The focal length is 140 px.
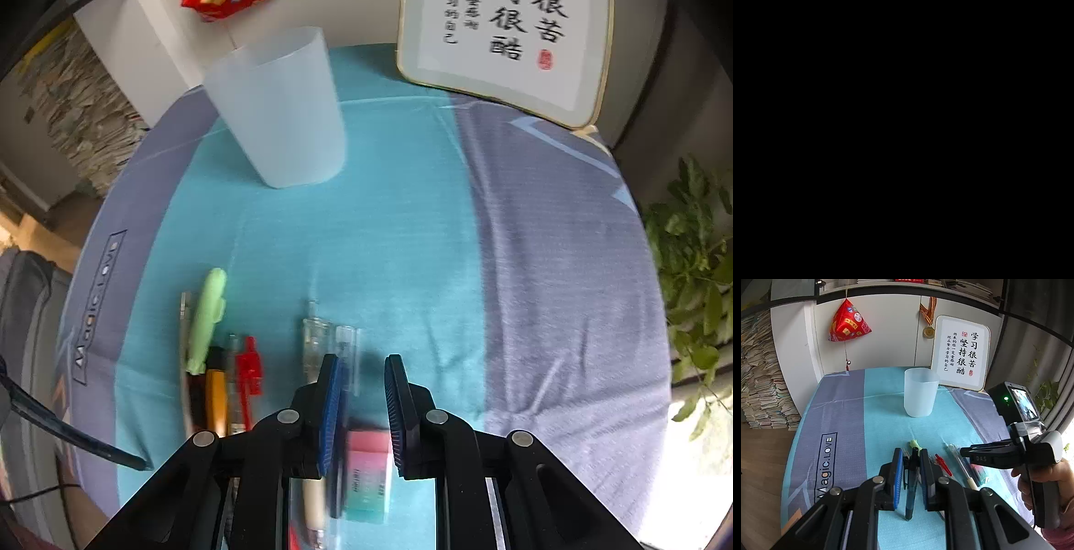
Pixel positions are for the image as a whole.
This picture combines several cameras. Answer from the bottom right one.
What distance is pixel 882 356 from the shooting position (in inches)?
26.50

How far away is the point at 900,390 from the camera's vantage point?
40.5cm

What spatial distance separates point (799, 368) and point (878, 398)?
55.2cm

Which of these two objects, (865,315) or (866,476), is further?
(865,315)

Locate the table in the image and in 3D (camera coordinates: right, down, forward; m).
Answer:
[848,414], at (-0.143, 0.000, 0.318)

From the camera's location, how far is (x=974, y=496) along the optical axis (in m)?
0.063

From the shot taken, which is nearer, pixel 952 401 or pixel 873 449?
pixel 873 449

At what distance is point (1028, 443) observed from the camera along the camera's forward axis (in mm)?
101

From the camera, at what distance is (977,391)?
0.428m

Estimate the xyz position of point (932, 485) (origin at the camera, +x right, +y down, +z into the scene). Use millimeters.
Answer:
(14, 41, 73)

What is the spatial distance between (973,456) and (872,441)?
0.615 ft

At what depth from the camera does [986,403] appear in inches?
15.16

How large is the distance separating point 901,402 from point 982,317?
70.6cm

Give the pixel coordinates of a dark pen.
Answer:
(911, 486)

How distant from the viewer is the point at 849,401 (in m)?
0.354

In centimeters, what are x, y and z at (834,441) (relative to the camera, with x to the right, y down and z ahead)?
(-15.1, 5.4, 26.0)

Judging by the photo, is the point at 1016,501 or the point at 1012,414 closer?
the point at 1012,414

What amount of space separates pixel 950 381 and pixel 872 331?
0.444m

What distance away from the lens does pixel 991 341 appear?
0.680m
